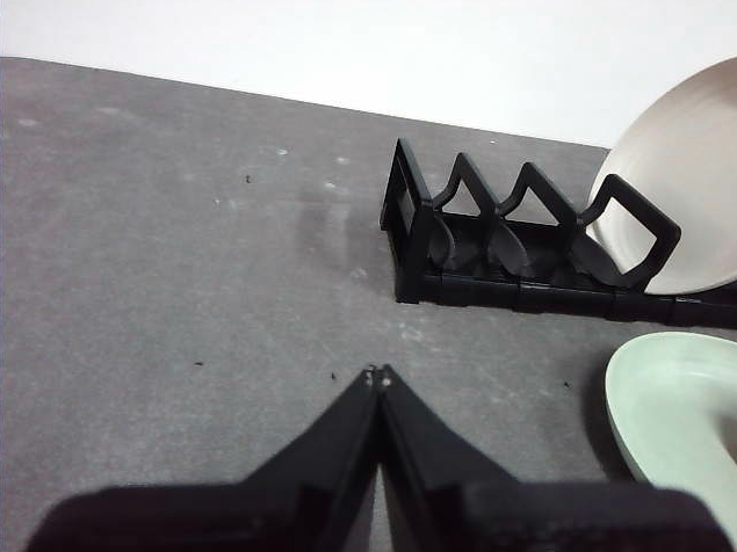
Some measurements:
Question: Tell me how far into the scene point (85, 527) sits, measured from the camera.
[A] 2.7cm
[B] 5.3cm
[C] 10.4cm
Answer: [B] 5.3cm

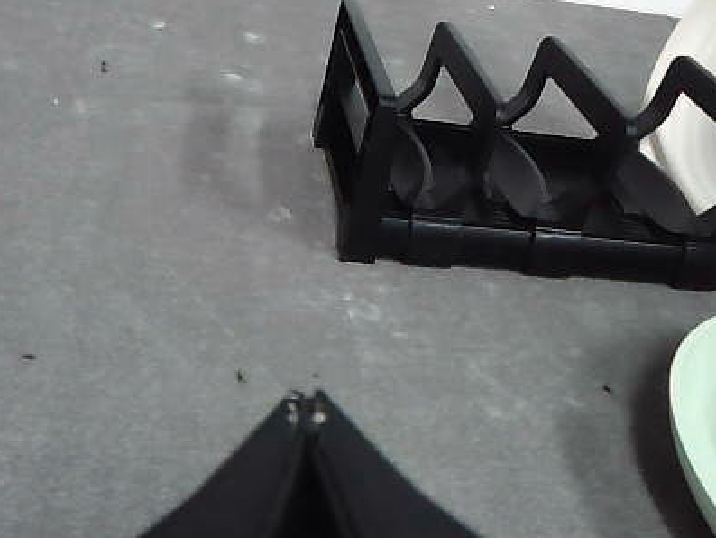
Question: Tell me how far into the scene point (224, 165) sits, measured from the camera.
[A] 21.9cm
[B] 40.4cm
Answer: [B] 40.4cm

